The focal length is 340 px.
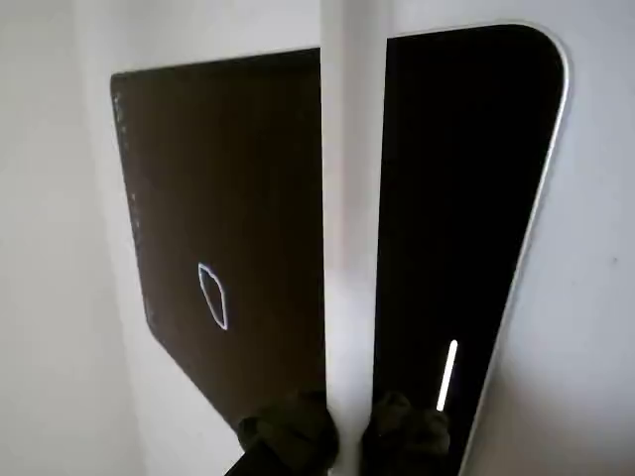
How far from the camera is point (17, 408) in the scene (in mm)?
392

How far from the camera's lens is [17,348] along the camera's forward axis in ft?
1.23

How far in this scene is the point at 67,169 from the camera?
0.35 metres

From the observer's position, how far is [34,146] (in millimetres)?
334

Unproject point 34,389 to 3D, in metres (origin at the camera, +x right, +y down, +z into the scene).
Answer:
(-0.293, 0.148, 0.395)

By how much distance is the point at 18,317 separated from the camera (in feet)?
1.21

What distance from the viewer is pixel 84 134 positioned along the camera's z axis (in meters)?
0.35

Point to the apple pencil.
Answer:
(352, 198)

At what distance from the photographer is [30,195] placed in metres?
0.34

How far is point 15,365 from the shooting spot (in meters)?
0.38

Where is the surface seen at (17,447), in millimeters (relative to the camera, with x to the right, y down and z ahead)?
(-322, 222, 402)

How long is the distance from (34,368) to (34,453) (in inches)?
4.60
